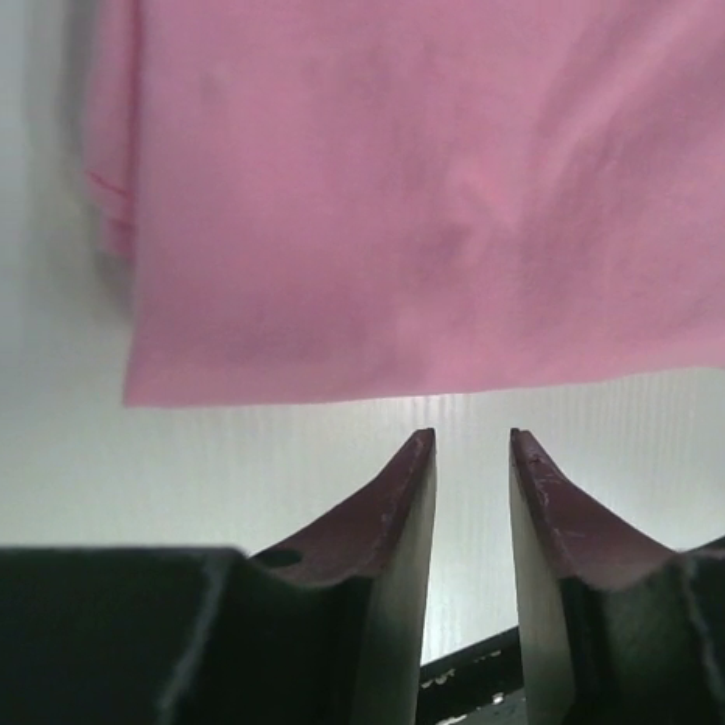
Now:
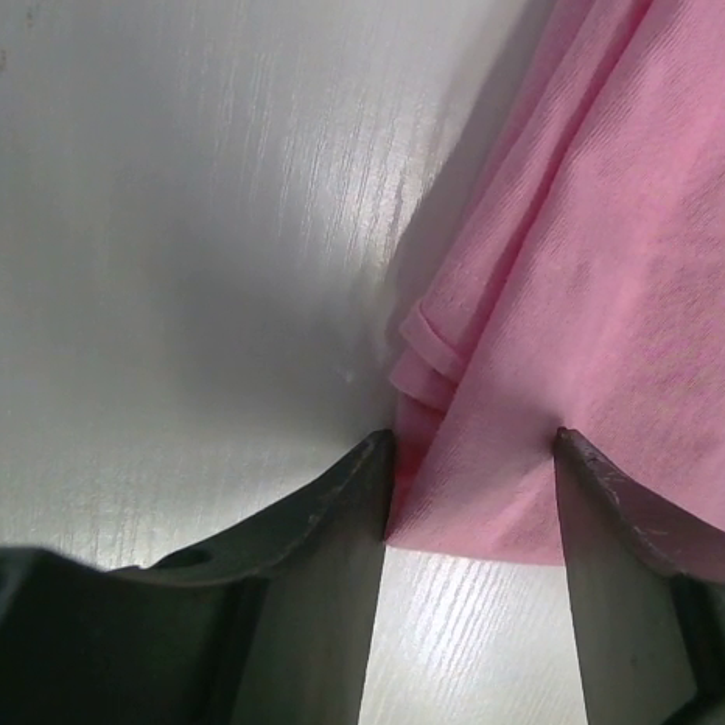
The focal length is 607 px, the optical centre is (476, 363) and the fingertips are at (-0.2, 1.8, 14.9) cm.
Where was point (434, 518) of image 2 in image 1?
[160, 365]
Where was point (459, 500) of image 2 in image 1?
[172, 340]
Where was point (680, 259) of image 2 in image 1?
[334, 53]
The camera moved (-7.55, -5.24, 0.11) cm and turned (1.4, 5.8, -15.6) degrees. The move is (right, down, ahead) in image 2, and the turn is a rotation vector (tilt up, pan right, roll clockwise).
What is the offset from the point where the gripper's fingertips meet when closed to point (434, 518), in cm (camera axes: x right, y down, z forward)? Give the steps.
Same point in image 1: (160, 365)
Lens distortion: small
Without the rotation = (160, 365) rotated by (-1.4, -5.8, 15.6) degrees = (89, 281)
Parallax in x = 89 - 434 = -345 px
Pixels from centre = 89 - 476 = -387 px
Depth = (focal length * move right - pixels from centre * move ahead) / parallax = (607 * (-7.55) - (-387) * 0.11) / (-345) = (-4582.85 - (-42.57)) / (-345) = -4540.28 / (-345) = 13.2 cm
Right of the camera = (x - centre x) * depth / focal length = (434 - 476) * 13.2 / 607 = -0.9 cm
Down from the camera = (y - centre y) * depth / focal length = (518 - 363) * 13.2 / 607 = 3.4 cm
Offset = (right, down, depth) - fingertips = (-0.9, 3.4, 13.2) - (-0.2, 1.8, 14.9) = (-0.7, 1.6, -1.7) cm
If I closed now, would that point be between the fingertips? yes
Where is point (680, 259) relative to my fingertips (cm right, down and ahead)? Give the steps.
Same point in image 1: (334, 53)
Lens distortion: small
Without the rotation = (334, 53) rotated by (-1.4, -5.8, 15.6) degrees = (359, 30)
Parallax in x = 359 - 680 = -321 px
Pixels from centre = 359 - 476 = -117 px
Depth = (focal length * move right - pixels from centre * move ahead) / parallax = (607 * (-7.55) - (-117) * 0.11) / (-321) = (-4582.85 - (-12.87)) / (-321) = -4569.98 / (-321) = 14.2 cm
Right of the camera = (x - centre x) * depth / focal length = (680 - 476) * 14.2 / 607 = 4.8 cm
Down from the camera = (y - centre y) * depth / focal length = (259 - 363) * 14.2 / 607 = -2.4 cm
Offset = (right, down, depth) - fingertips = (4.8, -2.4, 14.2) - (-0.2, 1.8, 14.9) = (5.0, -4.2, -0.7) cm
If I closed now, would that point be between the fingertips? no
